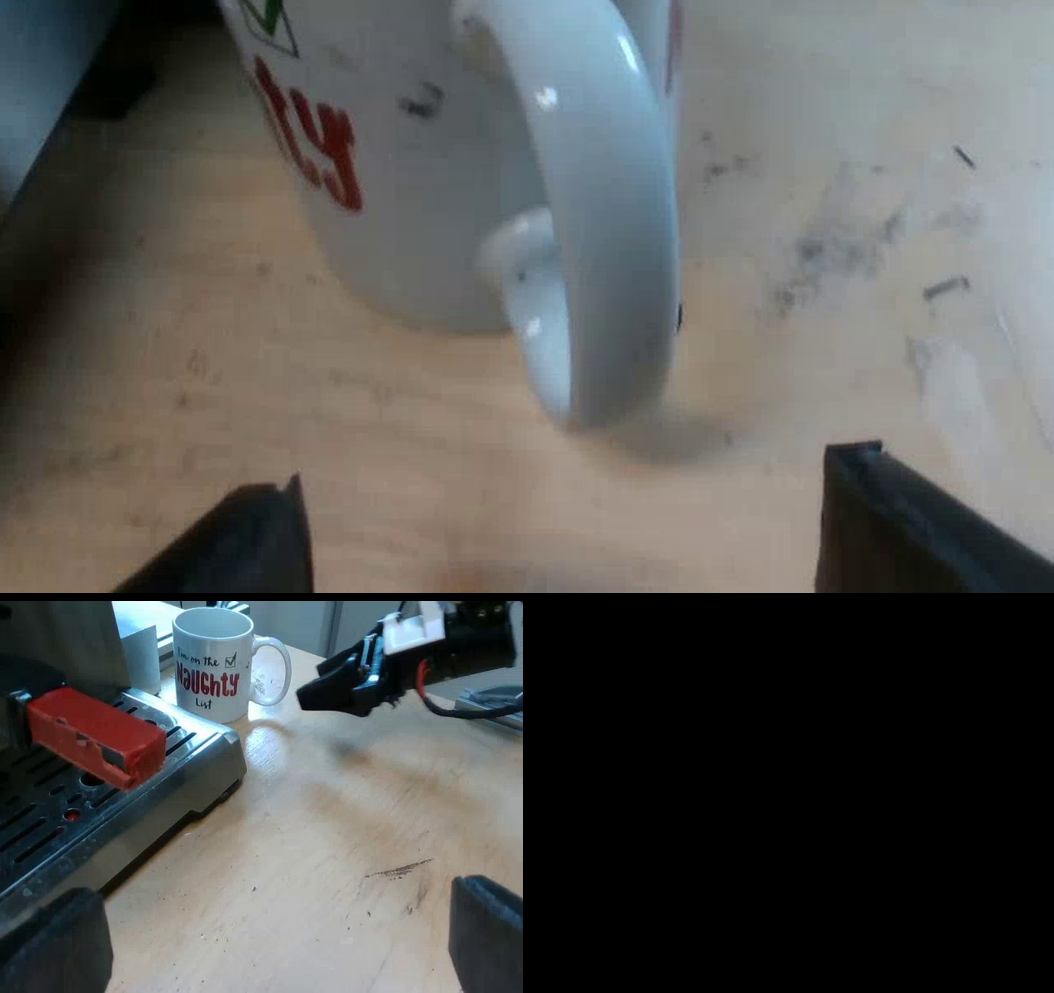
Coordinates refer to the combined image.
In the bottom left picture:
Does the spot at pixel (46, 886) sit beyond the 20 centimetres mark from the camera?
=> yes
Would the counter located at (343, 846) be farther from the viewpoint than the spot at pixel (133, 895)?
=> yes
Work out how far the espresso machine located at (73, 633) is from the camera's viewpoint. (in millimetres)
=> It's roughly 380 millimetres from the lens.
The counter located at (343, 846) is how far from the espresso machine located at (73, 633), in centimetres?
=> About 26.9 centimetres.
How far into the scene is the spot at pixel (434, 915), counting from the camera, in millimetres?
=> Close to 366 millimetres.
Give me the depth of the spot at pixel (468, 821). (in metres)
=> I'd say 0.449 metres.
